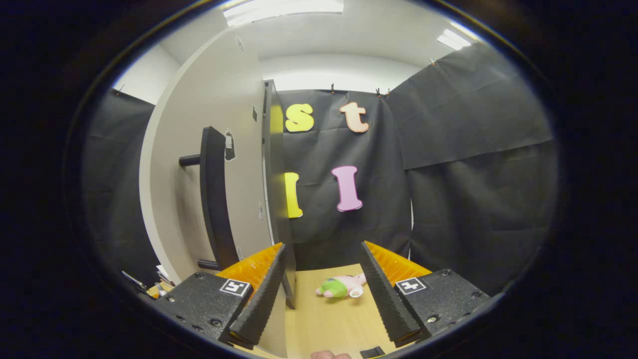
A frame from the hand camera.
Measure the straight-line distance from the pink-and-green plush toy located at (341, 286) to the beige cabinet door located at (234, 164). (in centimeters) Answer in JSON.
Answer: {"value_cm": 66.5}
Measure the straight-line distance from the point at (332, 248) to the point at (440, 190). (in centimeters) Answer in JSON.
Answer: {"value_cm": 78.2}
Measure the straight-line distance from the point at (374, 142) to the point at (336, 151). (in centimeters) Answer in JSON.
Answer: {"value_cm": 27.5}
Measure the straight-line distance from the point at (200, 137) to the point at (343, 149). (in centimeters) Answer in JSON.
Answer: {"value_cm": 92.6}
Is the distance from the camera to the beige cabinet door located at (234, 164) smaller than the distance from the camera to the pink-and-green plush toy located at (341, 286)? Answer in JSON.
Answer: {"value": true}
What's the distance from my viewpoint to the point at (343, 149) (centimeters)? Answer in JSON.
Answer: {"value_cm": 101.4}
